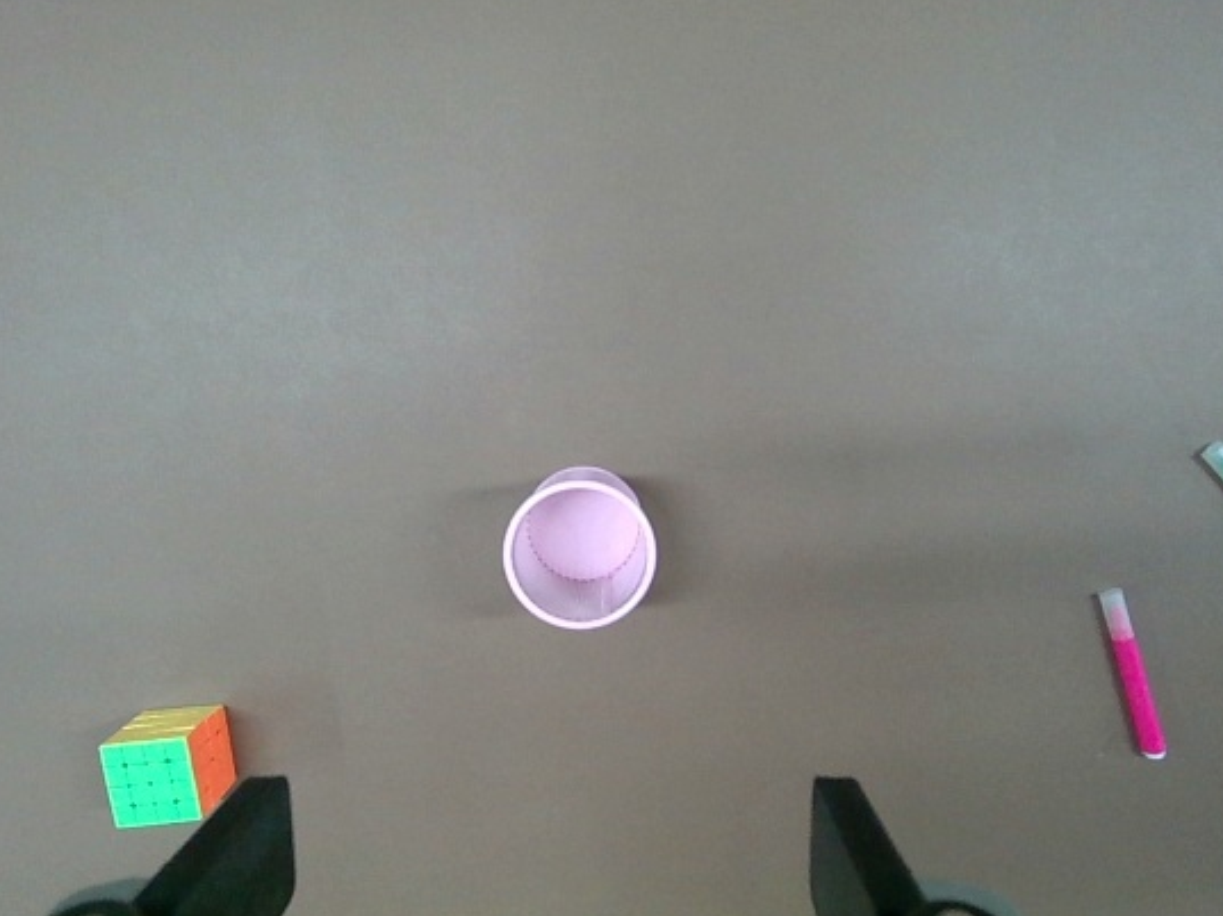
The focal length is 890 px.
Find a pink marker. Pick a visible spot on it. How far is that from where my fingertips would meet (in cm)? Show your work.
Where the fingertips would meet: pixel (552, 833), depth ≈ 16.4 cm
Pink marker: pixel (1114, 609), depth ≈ 62.5 cm
Ahead = object depth - fingertip depth = 62.5 - 16.4 = 46.1 cm
Right of the fingertips ≈ 37.2 cm
Down from the fingertips ≈ 1.6 cm
Total distance = √(ahead² + right² + down²) = √(46.1² + 37.2² + 1.6²) = 59.3 cm
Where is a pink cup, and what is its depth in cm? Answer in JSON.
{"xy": [579, 541], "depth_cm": 61.4}
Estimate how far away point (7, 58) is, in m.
0.57
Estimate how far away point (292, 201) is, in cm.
58.4
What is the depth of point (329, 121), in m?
0.58
